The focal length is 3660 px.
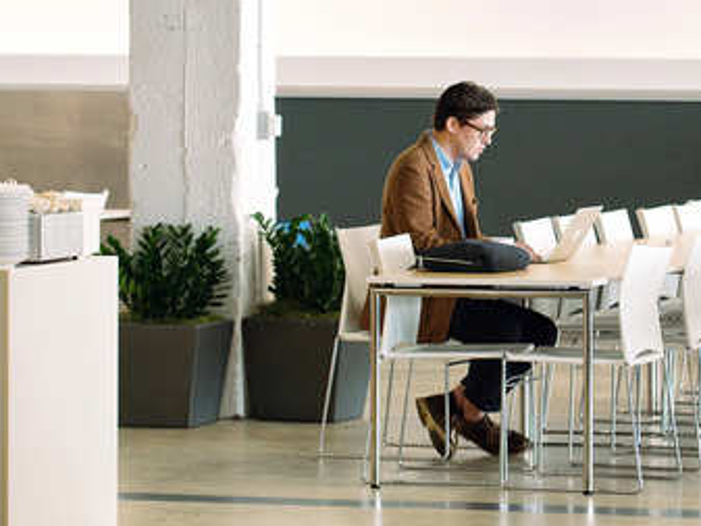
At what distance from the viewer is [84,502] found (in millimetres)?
11780

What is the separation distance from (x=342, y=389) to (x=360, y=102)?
8089mm

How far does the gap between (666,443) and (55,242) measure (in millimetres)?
4671

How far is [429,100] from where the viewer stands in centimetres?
2426

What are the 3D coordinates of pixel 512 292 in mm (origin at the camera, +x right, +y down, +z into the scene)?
(595, 107, 13414)

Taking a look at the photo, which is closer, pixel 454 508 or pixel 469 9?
pixel 454 508

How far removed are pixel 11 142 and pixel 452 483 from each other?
31.8ft

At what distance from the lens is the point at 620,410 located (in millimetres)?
17360

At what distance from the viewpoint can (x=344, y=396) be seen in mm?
16492

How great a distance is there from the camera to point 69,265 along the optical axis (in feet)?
38.0

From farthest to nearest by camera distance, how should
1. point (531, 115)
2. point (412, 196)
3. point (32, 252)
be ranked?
point (531, 115)
point (412, 196)
point (32, 252)

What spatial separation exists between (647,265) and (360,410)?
3.28m

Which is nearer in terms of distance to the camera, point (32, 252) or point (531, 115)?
point (32, 252)

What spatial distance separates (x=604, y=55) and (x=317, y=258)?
868cm

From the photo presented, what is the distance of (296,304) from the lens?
659 inches

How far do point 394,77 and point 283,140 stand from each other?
3.08 ft

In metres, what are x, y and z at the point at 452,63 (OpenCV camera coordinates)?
(0.70, -1.37, 25.04)

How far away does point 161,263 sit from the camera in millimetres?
16356

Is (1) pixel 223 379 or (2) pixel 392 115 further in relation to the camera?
(2) pixel 392 115

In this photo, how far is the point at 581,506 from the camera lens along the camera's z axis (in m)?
13.1

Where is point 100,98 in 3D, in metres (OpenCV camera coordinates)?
(-1.56, -1.03, 22.85)

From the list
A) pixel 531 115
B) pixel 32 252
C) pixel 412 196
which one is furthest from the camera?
pixel 531 115

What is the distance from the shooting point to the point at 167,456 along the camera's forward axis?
1496 cm
